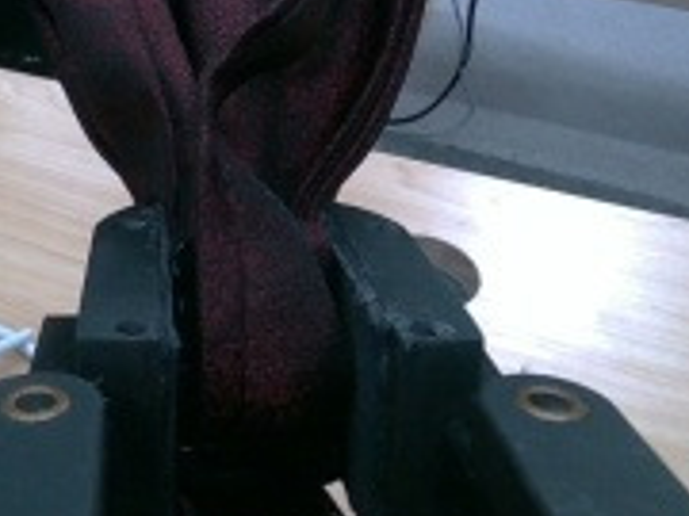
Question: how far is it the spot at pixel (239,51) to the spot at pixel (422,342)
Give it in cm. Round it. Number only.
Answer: 4

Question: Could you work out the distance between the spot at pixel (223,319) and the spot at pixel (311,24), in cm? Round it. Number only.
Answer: 4

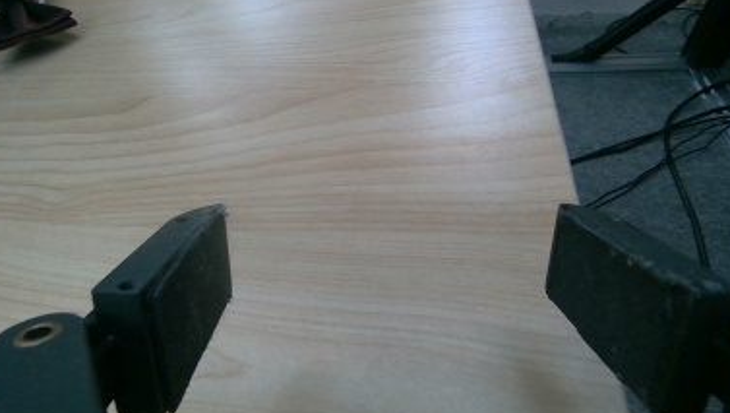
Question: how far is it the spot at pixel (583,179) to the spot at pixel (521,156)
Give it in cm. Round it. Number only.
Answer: 92

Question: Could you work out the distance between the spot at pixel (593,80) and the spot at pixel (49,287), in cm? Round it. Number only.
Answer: 132

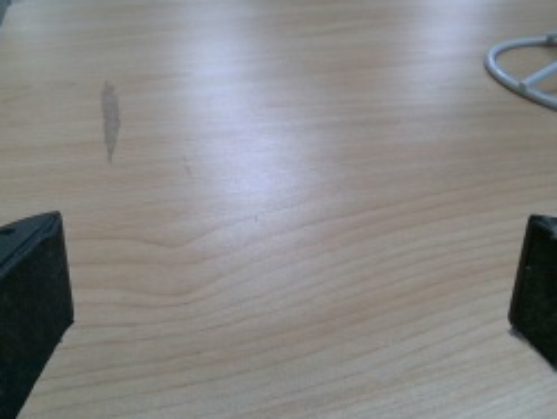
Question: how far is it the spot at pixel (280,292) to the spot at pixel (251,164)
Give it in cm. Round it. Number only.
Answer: 8

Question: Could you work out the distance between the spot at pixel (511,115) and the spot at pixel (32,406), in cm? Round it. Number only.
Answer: 28

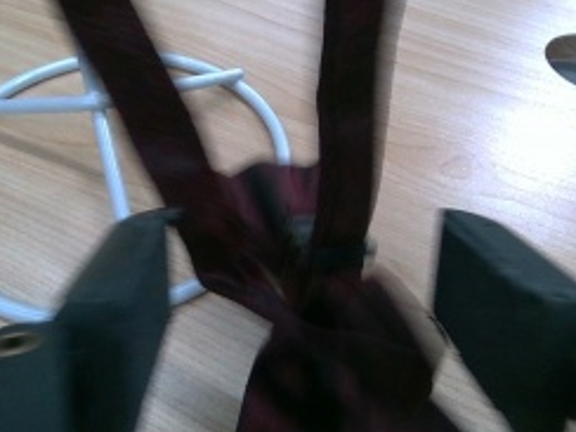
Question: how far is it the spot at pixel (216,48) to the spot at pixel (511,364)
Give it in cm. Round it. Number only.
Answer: 21

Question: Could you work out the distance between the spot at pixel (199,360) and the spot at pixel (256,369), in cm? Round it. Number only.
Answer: 2

